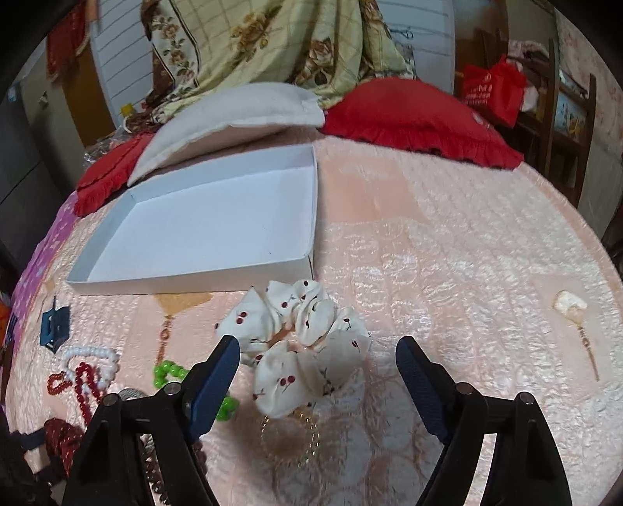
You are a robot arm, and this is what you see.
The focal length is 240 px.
### Depth of the white cherry-print scrunchie at pixel (304, 343) from the viewer?
1: 2.6 inches
2: 4.9 inches
2

### Depth of the white pillow at pixel (234, 117) from the viewer?
1: 26.7 inches
2: 12.7 inches
3: 56.2 inches
4: 6.0 inches
2

### Depth of point (388, 214) from the viewer?
1: 43.1 inches
2: 19.6 inches
3: 8.9 inches
4: 94.7 inches
3

